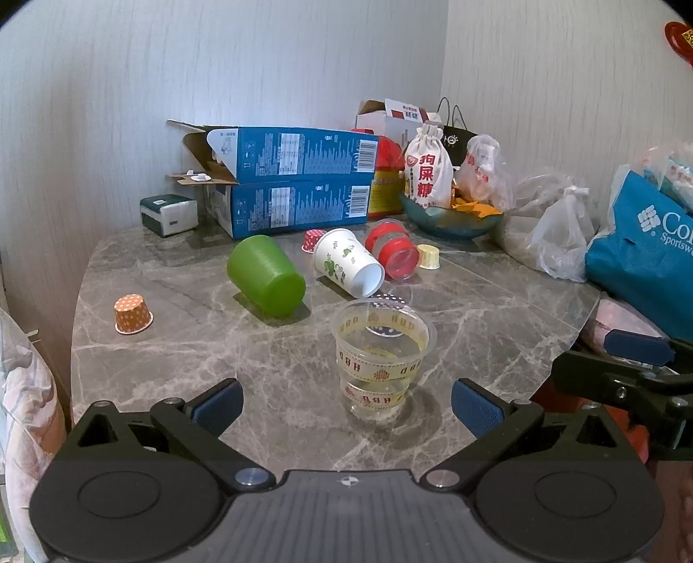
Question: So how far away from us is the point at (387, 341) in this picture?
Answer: Roughly 228 mm

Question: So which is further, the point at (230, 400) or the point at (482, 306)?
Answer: The point at (482, 306)

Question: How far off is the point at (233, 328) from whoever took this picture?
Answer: Roughly 325 mm

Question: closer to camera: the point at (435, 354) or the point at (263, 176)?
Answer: The point at (435, 354)

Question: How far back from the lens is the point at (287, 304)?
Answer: Roughly 345 mm

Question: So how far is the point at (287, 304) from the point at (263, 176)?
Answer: Roughly 291 mm

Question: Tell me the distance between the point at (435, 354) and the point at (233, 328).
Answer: Roughly 210 mm

